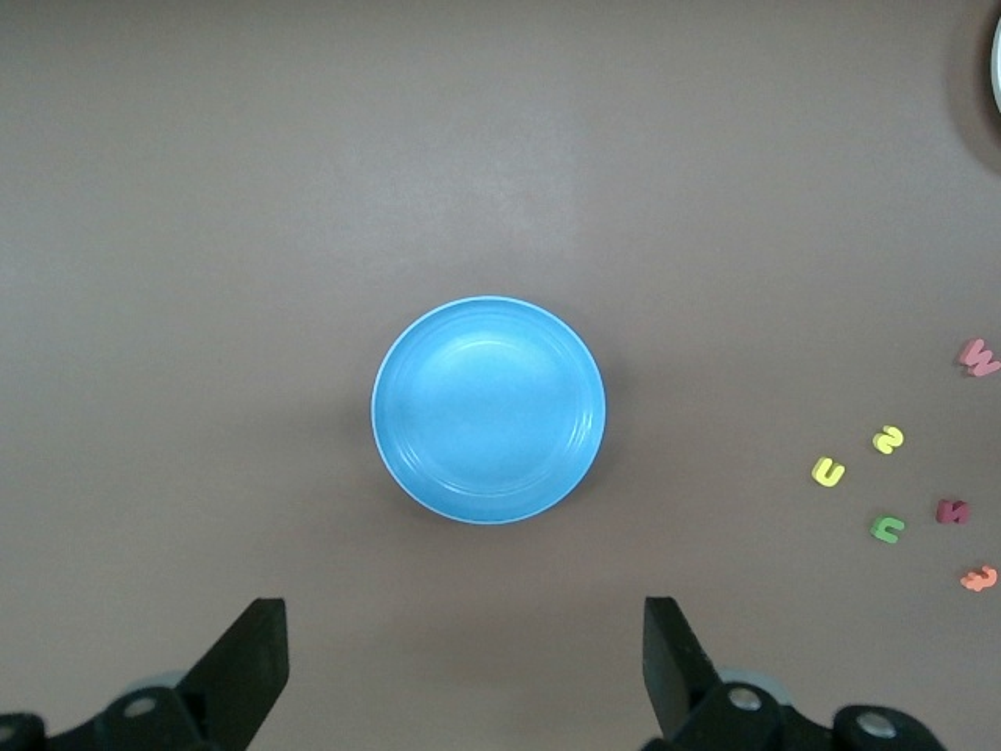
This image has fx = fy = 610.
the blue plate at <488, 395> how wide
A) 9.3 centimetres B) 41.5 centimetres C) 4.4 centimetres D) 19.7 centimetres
D
